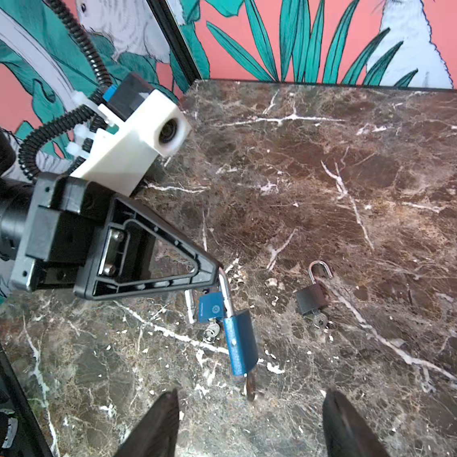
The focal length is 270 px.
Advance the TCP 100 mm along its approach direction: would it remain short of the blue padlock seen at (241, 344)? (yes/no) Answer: No.
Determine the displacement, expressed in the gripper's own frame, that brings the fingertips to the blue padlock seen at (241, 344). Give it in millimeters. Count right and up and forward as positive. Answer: [-3, -40, 68]
